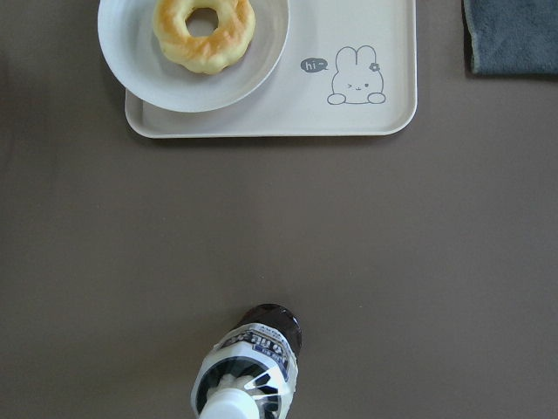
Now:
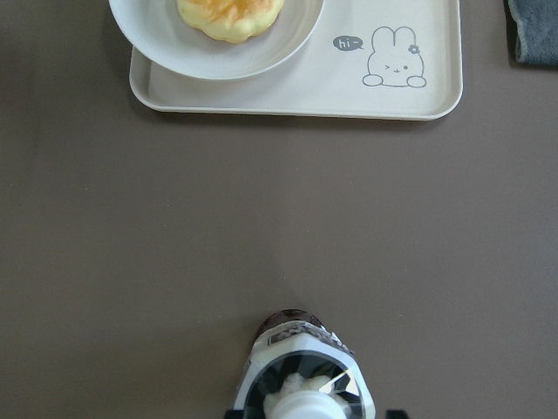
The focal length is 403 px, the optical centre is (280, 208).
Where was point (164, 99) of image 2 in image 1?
[156, 128]
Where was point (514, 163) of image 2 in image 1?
[466, 170]
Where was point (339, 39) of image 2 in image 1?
[306, 62]
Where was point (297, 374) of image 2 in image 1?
[230, 374]
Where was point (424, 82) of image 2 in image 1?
[383, 98]
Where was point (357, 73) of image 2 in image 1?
[323, 93]
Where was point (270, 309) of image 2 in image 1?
[252, 304]
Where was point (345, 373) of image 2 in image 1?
[266, 372]
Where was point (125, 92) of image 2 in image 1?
[123, 122]
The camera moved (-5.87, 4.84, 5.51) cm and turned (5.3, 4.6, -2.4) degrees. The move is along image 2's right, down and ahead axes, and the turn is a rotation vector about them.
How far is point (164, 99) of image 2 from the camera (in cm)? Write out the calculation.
In image 1: (156, 128)
Lens distortion: small
Without the rotation = (156, 128) rotated by (-5.3, -4.6, 2.4) degrees = (125, 159)
Shift in y = 159 − 99 = 60 px
Pixels from centre = 159 − 208 = -49 px
Depth = (focal length × move down − pixels from centre × move ahead) / shift = (403 × 4.84 − (-49) × 5.51) / 60 = (1950.52 − (-269.99)) / 60 = 2220.51 / 60 = 37.0 cm
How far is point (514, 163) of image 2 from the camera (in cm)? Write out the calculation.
In image 1: (466, 170)
Lens distortion: small
Without the rotation = (466, 170) rotated by (-5.3, -4.6, 2.4) degrees = (428, 215)
Shift in x = 428 − 514 = -86 px
Pixels from centre = 428 − 280 = 148 px
Depth = (focal length × move right − pixels from centre × move ahead) / shift = (403 × (-5.87) − 148 × 5.51) / (-86) = (-2365.61 − 815.48) / (-86) = -3181.09 / (-86) = 37.0 cm
